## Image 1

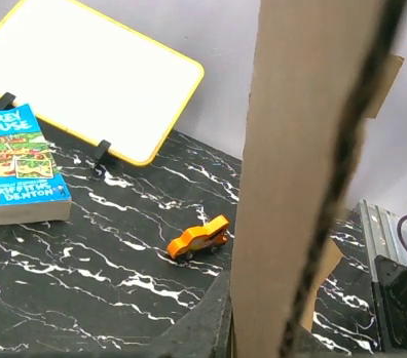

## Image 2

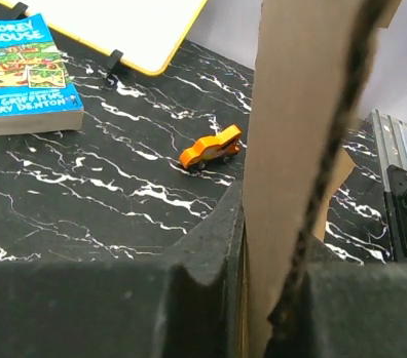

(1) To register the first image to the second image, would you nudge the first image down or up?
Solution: Up
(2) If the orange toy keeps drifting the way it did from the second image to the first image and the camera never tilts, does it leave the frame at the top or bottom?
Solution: Bottom
